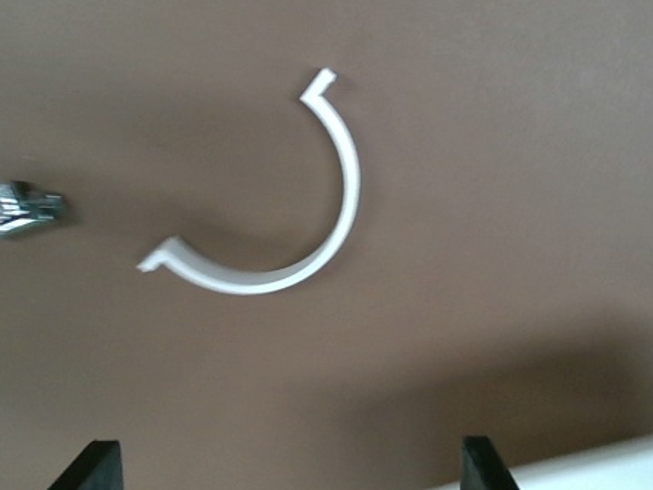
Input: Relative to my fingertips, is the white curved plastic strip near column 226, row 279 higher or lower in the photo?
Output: higher
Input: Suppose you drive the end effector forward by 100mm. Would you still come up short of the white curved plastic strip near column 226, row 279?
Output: yes
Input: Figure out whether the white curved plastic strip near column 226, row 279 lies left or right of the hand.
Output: left
